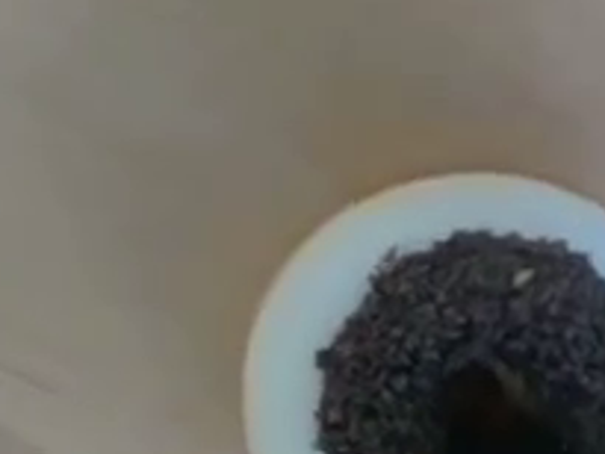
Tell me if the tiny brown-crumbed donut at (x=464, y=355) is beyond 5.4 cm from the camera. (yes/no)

Yes

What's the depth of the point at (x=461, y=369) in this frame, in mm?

Its depth is about 97 mm.

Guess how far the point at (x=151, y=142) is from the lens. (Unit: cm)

The camera is 10.7 cm from the point at (x=151, y=142).

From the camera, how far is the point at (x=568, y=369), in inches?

I'd say 3.7 in.

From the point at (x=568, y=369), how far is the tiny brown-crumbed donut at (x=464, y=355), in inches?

It comes to 0.4 in.

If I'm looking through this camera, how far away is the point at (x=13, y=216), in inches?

Around 4.4 in.

